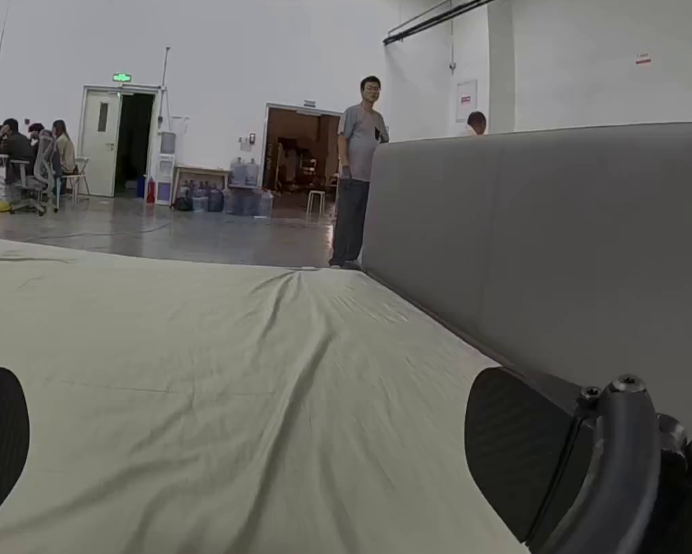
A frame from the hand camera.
- The spot at x=141, y=209 is how far from the camera in meters? No need to be exact. Digits only.
= 5.5
- I'm wondering how far the spot at x=45, y=308 is from the spot at x=210, y=42. I need it in meters. No need to be exact. Digits only.
= 6.9
- which is deeper the spot at x=73, y=336 or the spot at x=210, y=42
= spot at x=210, y=42
- Tell me how far into the scene the spot at x=227, y=450 sits, measured from the camera. I need it in meters. No need to be exact. Digits only.
= 0.5
- Please determine how far apart the spot at x=227, y=450 and the spot at x=161, y=55 are. I need it in meters. No need to be exact. Digits only.
= 7.2
